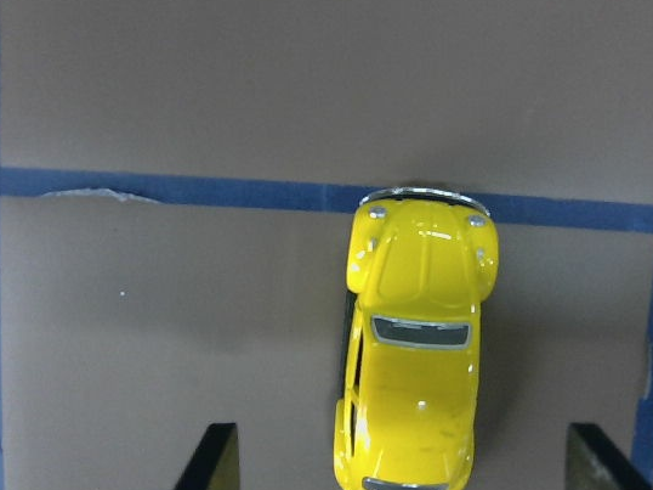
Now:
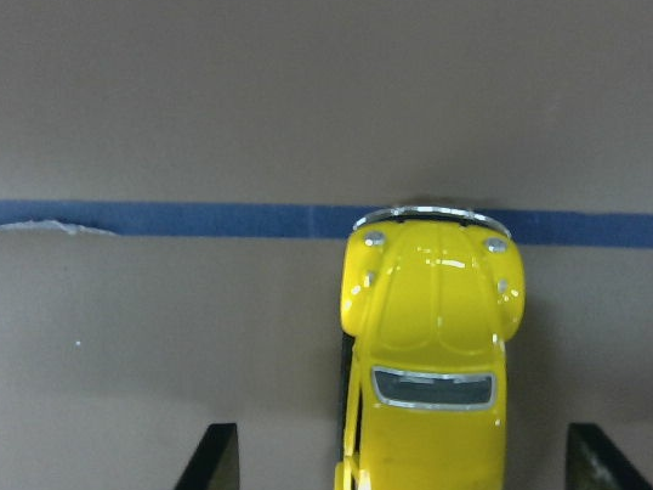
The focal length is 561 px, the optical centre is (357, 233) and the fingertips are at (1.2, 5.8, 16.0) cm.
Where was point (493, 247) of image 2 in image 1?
[474, 222]
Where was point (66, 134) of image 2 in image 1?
[120, 115]
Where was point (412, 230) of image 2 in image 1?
[408, 207]
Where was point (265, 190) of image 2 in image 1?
[287, 170]
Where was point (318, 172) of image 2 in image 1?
[331, 155]
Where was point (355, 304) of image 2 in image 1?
[358, 265]
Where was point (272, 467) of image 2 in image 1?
[282, 402]
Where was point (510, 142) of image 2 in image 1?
[492, 137]
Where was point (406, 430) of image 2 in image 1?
[397, 363]
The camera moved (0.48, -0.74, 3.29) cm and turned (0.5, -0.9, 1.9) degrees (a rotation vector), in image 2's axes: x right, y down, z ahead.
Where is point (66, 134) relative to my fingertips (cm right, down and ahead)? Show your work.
Same point in image 1: (120, 115)
Lens distortion: small
With the camera's turn undone = (120, 115) rotated by (-0.5, 0.9, -1.9) degrees = (127, 129)
Disparity in x = 127 − 66 = 61 px
Pixels from centre = 127 − 357 = -230 px
Depth = (focal length × move right − pixels from centre × move ahead) ÷ disparity = (561 × 0.48 − (-230) × 3.29) ÷ 61 = (269.28 − (-756.7)) ÷ 61 = 1025.98 ÷ 61 = 16.8 cm
Right of the camera = (x − centre x) × depth ÷ focal length = (66 − 357) × 16.8 ÷ 561 = -8.7 cm
Down from the camera = (y − centre y) × depth ÷ focal length = (134 − 233) × 16.8 ÷ 561 = -3.0 cm
Offset = (right, down, depth) − fingertips = (-8.7, -3.0, 16.8) − (1.2, 5.8, 16.0) = (-9.9, -8.8, 0.8) cm
If I closed now, would that point be between the fingertips? no
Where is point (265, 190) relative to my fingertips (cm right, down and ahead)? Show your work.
Same point in image 1: (287, 170)
Lens distortion: small
With the camera's turn undone = (287, 170) rotated by (-0.5, 0.9, -1.9) degrees = (294, 177)
Disparity in x = 294 − 265 = 29 px
Pixels from centre = 294 − 357 = -63 px
Depth = (focal length × move right − pixels from centre × move ahead) ÷ disparity = (561 × 0.48 − (-63) × 3.29) ÷ 29 = (269.28 − (-207.27)) ÷ 29 = 476.55 ÷ 29 = 16.4 cm
Right of the camera = (x − centre x) × depth ÷ focal length = (265 − 357) × 16.4 ÷ 561 = -2.7 cm
Down from the camera = (y − centre y) × depth ÷ focal length = (190 − 233) × 16.4 ÷ 561 = -1.3 cm
Offset = (right, down, depth) − fingertips = (-2.7, -1.3, 16.4) − (1.2, 5.8, 16.0) = (-3.9, -7.1, 0.4) cm
If I closed now, would that point be between the fingertips? no
